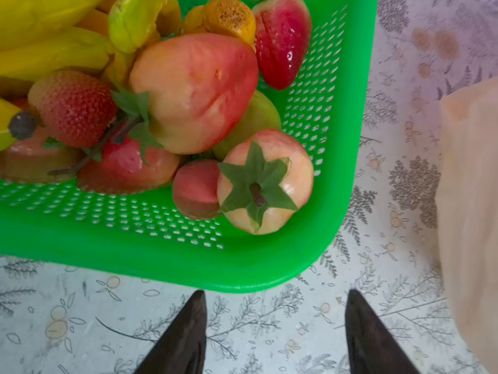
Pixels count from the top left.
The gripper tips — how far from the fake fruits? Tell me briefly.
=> roughly 94 millimeters
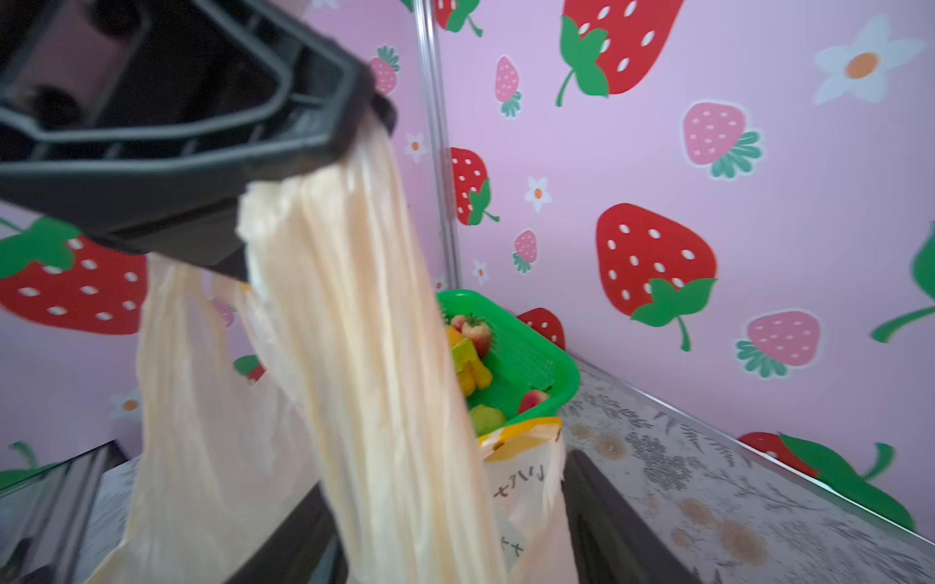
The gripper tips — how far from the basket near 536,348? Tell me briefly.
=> roughly 448 millimeters
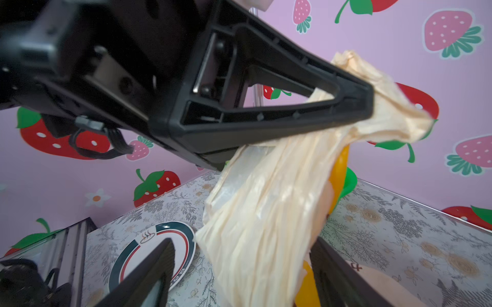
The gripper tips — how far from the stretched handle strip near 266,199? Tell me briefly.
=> roughly 40 millimeters
